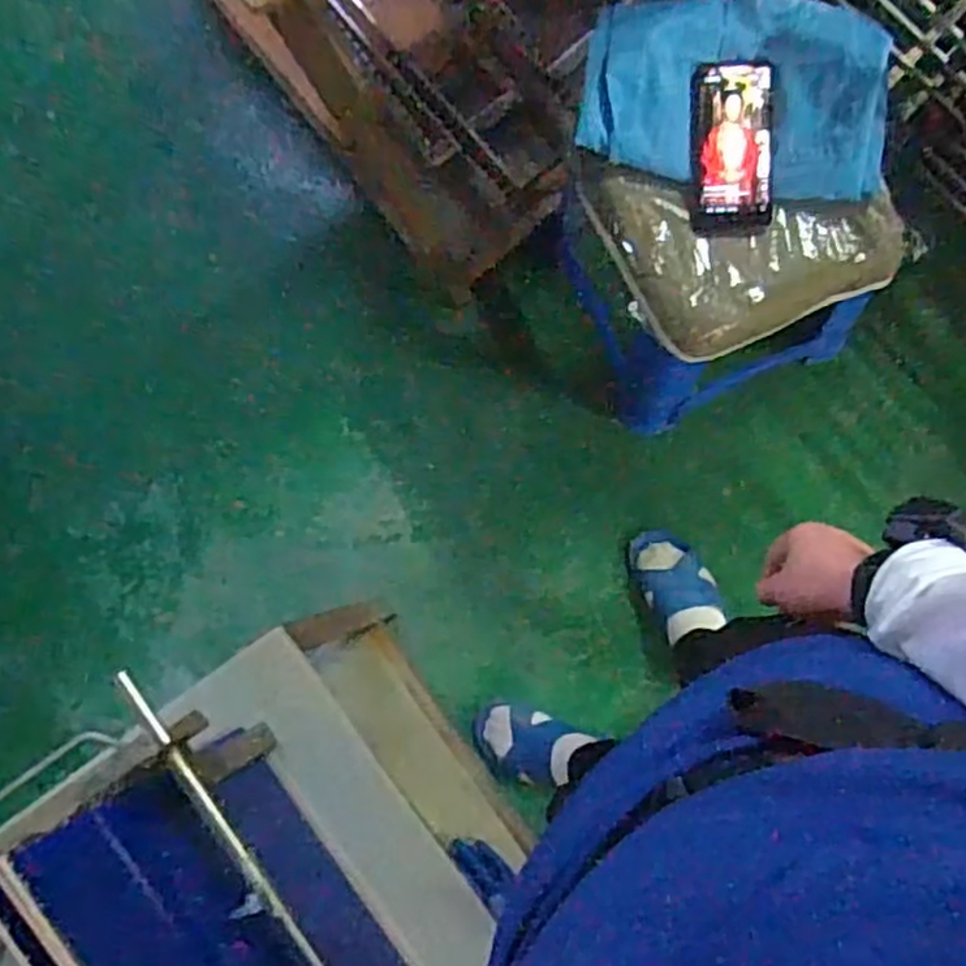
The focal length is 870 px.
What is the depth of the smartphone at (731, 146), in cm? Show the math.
Edges: (733, 61), (730, 233)
Actual span across the view ≈ 18.0 cm
Span in the image = √((733 - 730)² + (233 - 61)²) = 172 px
Depth = focal length · actual span / span in the image = 870 · 18.0 / 172 = 91.0 cm
